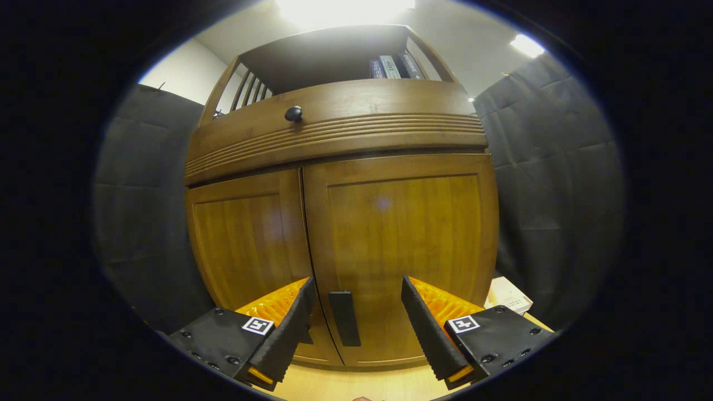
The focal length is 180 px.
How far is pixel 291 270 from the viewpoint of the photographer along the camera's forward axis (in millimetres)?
228

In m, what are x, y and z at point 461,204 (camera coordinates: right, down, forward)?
(0.135, -0.001, 0.205)

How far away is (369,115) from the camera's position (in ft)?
0.697

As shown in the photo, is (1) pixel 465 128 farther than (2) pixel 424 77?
No

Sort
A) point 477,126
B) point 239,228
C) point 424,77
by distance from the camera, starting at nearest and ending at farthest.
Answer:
point 477,126 → point 239,228 → point 424,77

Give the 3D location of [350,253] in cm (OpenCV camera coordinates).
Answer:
(-1.0, 7.0, 21.9)

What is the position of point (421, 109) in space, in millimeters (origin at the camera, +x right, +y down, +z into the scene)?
(90, -153, 207)

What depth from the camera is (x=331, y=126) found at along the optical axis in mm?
216

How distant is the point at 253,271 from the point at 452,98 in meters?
0.447

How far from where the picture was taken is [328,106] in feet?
0.711

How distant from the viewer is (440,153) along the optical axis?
20.2 cm

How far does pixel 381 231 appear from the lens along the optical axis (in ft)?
0.705

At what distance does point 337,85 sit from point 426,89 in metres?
0.138

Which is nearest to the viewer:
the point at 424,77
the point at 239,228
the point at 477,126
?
the point at 477,126

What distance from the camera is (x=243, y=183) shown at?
227mm

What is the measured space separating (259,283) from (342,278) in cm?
14.9

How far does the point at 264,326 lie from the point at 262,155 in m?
0.240

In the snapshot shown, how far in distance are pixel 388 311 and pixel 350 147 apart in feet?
0.884

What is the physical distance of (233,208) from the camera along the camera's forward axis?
23.1cm

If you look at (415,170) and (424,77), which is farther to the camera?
(424,77)

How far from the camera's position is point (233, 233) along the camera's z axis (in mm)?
234

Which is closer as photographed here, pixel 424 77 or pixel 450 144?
pixel 450 144

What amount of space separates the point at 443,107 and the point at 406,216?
19.1 cm
